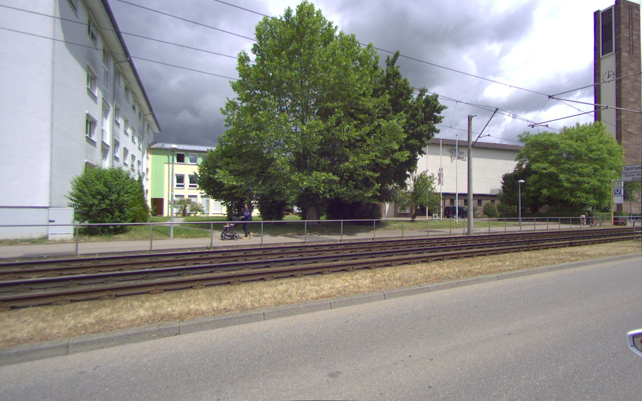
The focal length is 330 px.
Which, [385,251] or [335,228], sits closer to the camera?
[385,251]

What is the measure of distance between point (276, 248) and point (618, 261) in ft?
34.1

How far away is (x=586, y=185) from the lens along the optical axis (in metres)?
35.1

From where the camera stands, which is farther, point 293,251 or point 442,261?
point 293,251

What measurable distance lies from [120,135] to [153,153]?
17.0 metres

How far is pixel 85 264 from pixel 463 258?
404 inches

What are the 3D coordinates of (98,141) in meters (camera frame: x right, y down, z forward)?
(-14.54, -3.79, 21.25)

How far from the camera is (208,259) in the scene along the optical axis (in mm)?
9748

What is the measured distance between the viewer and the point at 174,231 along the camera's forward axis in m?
15.5

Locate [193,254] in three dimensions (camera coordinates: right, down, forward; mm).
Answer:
(-4400, 1674, 11173)

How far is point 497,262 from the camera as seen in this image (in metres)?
8.46

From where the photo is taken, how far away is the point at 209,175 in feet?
78.5

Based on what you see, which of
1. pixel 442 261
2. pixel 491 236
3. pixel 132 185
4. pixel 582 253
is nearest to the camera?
pixel 442 261

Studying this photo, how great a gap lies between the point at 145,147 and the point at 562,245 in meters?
44.8

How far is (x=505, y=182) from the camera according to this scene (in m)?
42.9

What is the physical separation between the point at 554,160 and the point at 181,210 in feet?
152

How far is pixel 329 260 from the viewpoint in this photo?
9.62 metres

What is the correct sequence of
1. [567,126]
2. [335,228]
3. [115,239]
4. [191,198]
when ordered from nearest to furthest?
[115,239] < [335,228] < [567,126] < [191,198]

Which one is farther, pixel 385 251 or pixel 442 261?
pixel 385 251

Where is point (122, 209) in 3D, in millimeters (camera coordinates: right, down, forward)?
(-9075, 286, 14904)

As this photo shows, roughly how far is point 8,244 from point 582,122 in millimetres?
54519

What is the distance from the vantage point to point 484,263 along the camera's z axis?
8300 millimetres

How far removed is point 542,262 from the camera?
26.1ft
